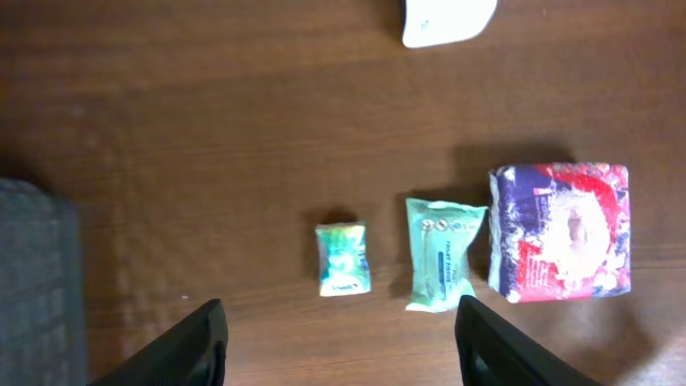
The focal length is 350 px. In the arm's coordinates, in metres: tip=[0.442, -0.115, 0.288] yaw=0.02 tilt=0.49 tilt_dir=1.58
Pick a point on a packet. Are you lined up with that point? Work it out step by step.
Packet: at (444, 223)
Going straight down, the gripper lands at: (342, 233)
Gap right in the picture ≈ 0.105 m
Gap up in the picture ≈ 0.012 m
Picture right, in the arm's axes = (cos(yaw), sin(yaw)) = (cos(0.02), sin(0.02)) = (1.000, 0.020)
Picture up, in the arm's axes = (-sin(yaw), cos(yaw)) = (-0.020, 1.000)
Move = gap right * picture right + gap up * picture up = 0.105 * (1.000, 0.020) + 0.012 * (-0.020, 1.000) = (0.105, 0.014) m
Goal = tip + move = (0.442, -0.115) + (0.105, 0.014) = (0.547, -0.101) m
Length of the move = sqrt(0.105^2 + 0.014^2) = 0.106 m
Lined up (within 0.02 m)? 0.106 >= 0.02, so no
